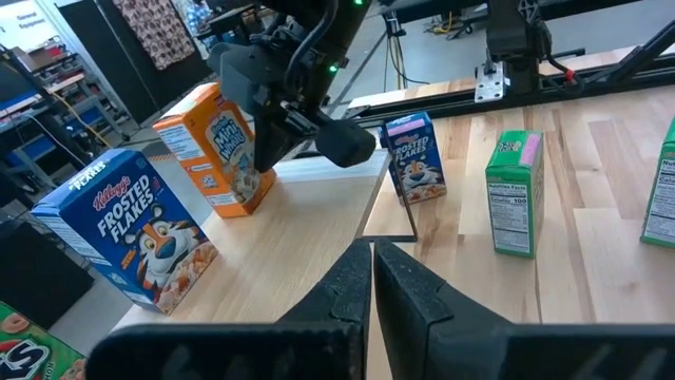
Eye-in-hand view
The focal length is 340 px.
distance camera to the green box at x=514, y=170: 32.1 cm
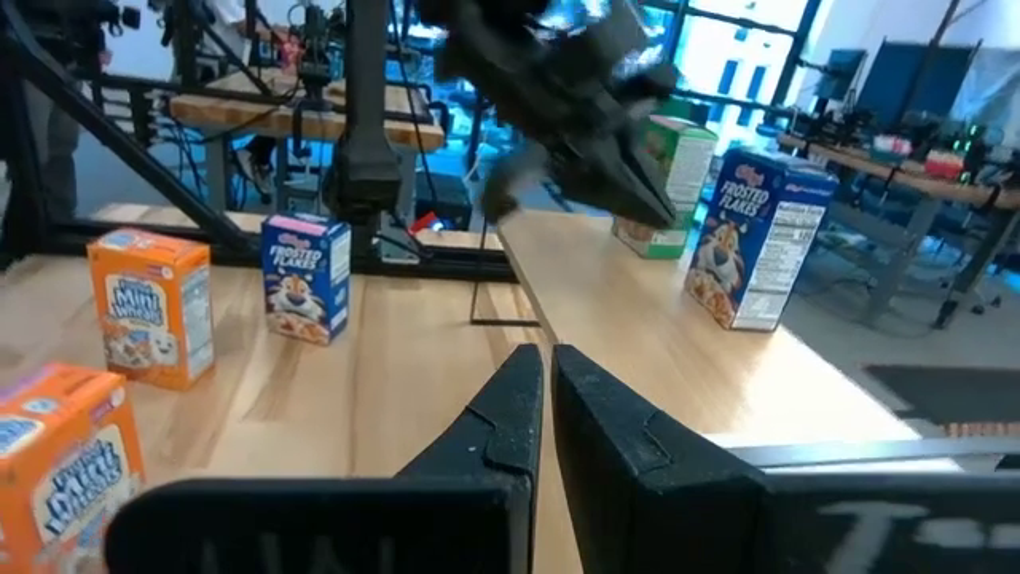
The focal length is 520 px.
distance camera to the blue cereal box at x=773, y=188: 34.4 cm
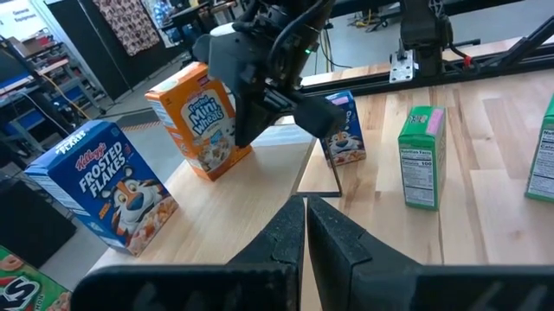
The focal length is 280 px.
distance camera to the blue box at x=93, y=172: 24.7 cm
